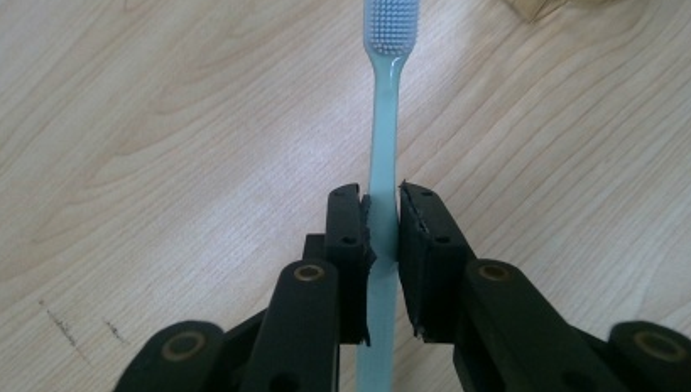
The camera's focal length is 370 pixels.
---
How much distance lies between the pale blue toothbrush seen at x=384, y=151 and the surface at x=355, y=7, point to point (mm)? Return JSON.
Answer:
{"answer_mm": 107}
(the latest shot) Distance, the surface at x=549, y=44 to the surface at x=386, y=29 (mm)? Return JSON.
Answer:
{"answer_mm": 118}
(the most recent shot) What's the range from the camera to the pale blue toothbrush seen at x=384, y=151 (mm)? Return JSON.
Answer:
{"answer_mm": 105}
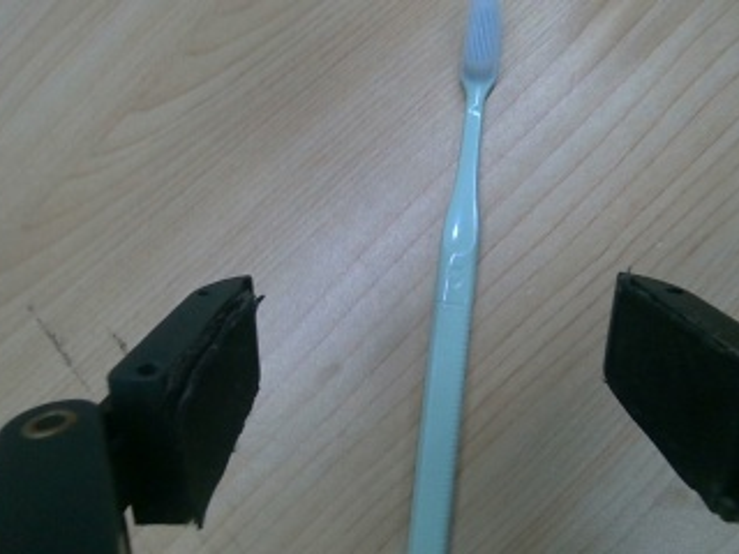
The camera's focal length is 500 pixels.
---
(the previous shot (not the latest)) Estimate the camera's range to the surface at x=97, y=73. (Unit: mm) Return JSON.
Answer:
{"answer_mm": 185}
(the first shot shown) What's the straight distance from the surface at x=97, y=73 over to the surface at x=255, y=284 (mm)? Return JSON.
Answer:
{"answer_mm": 136}
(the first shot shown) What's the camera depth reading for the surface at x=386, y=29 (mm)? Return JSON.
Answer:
{"answer_mm": 94}
